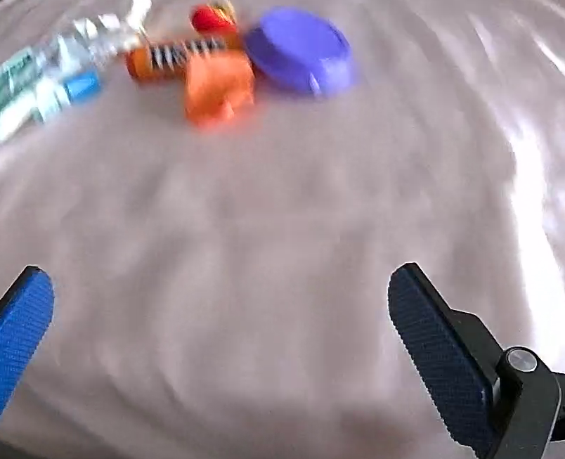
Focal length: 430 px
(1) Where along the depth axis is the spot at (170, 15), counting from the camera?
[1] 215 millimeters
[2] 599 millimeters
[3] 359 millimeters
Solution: 3
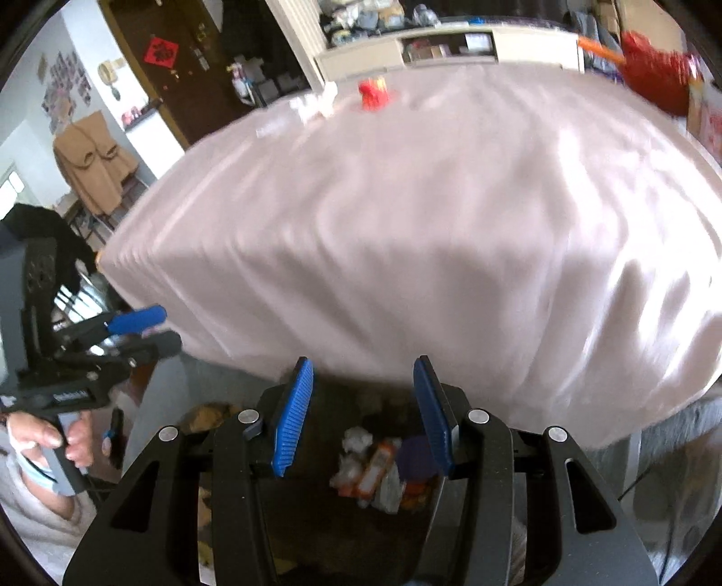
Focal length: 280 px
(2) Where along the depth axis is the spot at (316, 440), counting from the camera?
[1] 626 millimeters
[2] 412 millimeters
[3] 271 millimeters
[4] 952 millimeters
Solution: 2
